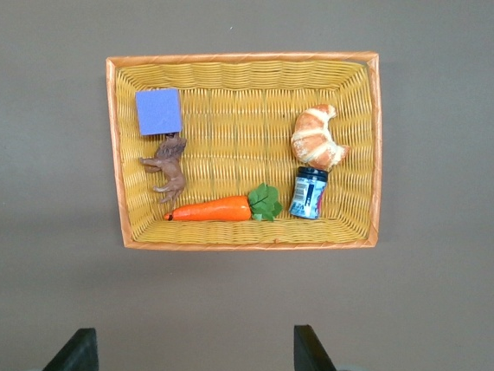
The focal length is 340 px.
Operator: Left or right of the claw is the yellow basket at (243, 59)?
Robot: right
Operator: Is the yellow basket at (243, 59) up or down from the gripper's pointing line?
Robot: up
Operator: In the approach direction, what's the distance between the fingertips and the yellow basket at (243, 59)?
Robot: 13.1 inches
